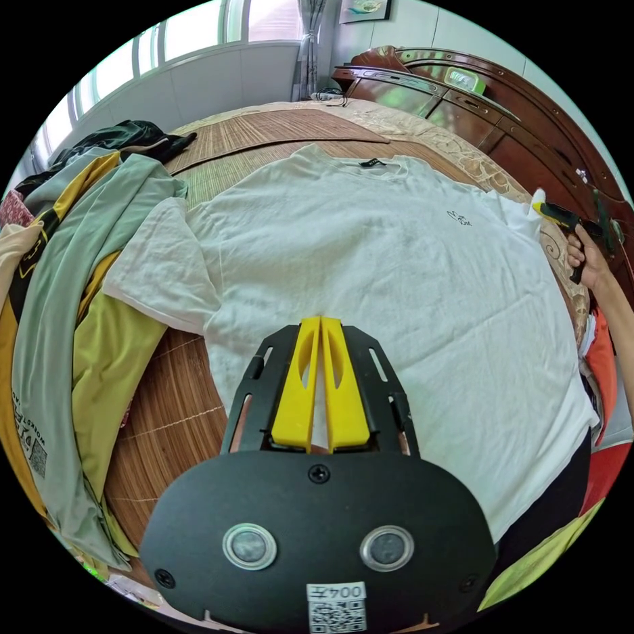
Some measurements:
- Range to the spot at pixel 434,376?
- roughly 17.5 cm
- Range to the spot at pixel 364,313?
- roughly 20.2 cm
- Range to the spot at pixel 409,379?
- roughly 17.4 cm
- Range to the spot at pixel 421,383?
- roughly 17.2 cm
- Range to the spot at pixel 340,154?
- roughly 37.9 cm
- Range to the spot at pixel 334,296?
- roughly 20.7 cm
